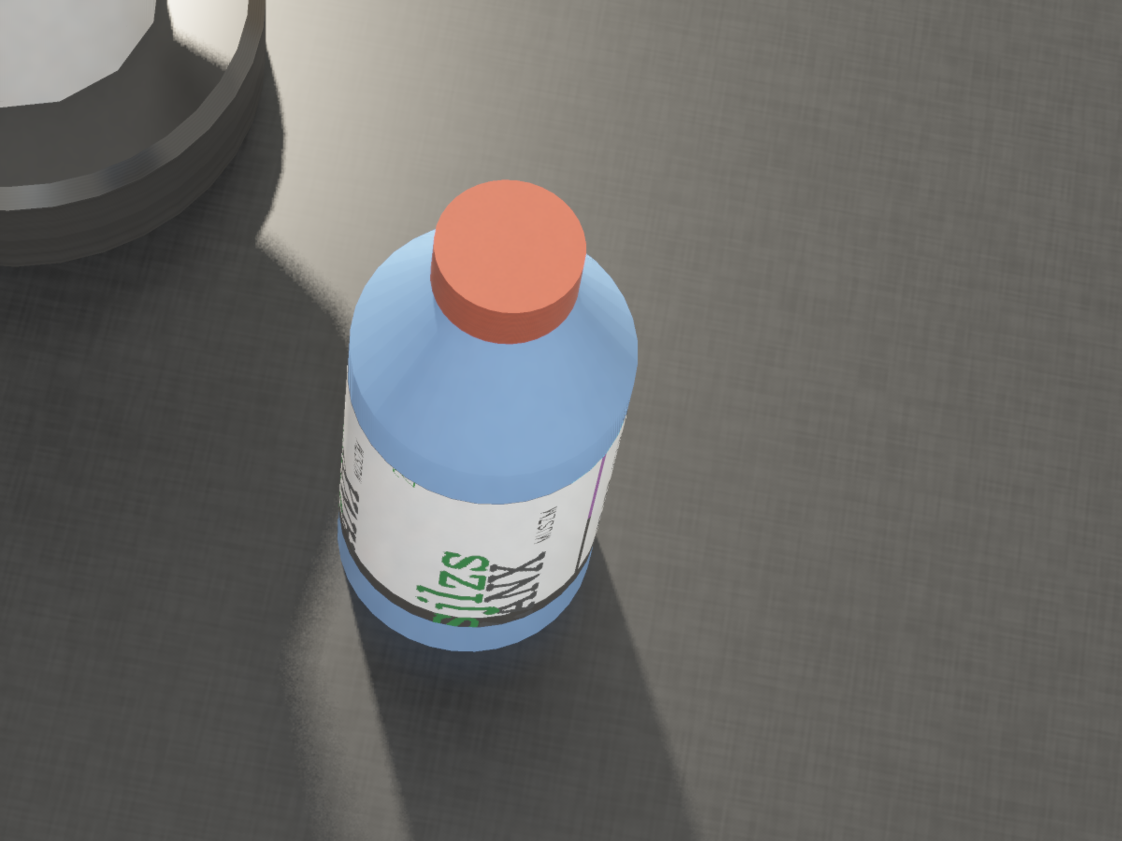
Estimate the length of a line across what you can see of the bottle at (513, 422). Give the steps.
Real span: about 5.9 cm
Edges: (347, 384), (617, 446)
Span in the image = sqrt((617 - 347)^2 + (446 - 384)^2) = 277 px
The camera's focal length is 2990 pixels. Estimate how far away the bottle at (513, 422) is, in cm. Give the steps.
Distance from the camera = focal length * real span / span in the image = 2990 * 5.9 / 277 = 63.7 cm
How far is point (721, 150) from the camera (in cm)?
76.3
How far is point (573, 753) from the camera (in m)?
0.687
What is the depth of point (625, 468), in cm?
72.0
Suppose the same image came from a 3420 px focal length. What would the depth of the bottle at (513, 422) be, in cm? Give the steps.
Distance from the camera = focal length * real span / span in the image = 3420 * 5.9 / 277 = 72.8 cm
